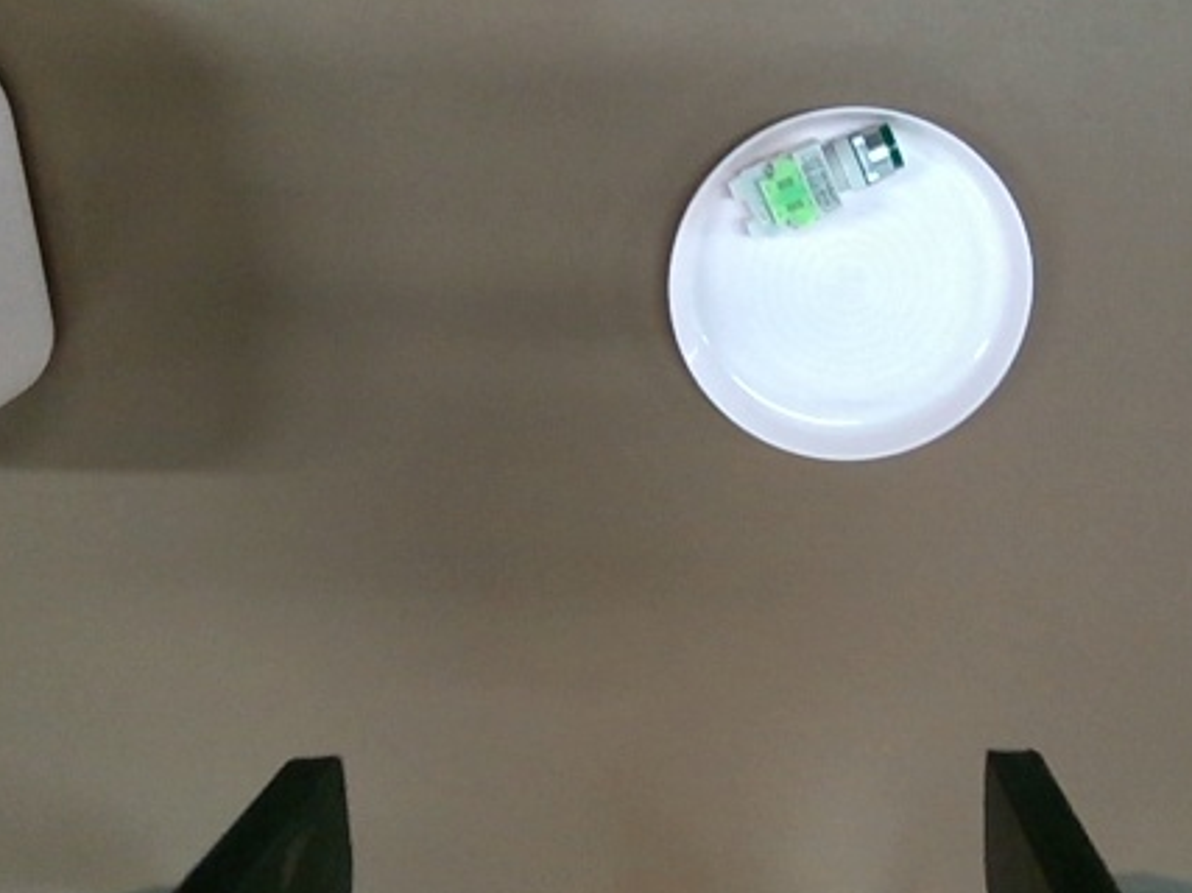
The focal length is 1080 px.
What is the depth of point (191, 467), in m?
0.61
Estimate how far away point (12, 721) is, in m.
0.67
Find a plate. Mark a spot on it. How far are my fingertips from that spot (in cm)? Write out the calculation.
Where the fingertips would meet: pixel (666, 774), depth ≈ 16.4 cm
Plate: pixel (847, 336), depth ≈ 57.4 cm
Ahead = object depth - fingertip depth = 57.4 - 16.4 = 41.0 cm
Right of the fingertips ≈ 6.9 cm
Down from the fingertips ≈ -8.4 cm
Distance = sqrt(ahead^2 + right^2 + down^2) = sqrt(41.0^2 + 6.9^2 + (-8.4)^2) = 42.4 cm
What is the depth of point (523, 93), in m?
0.54
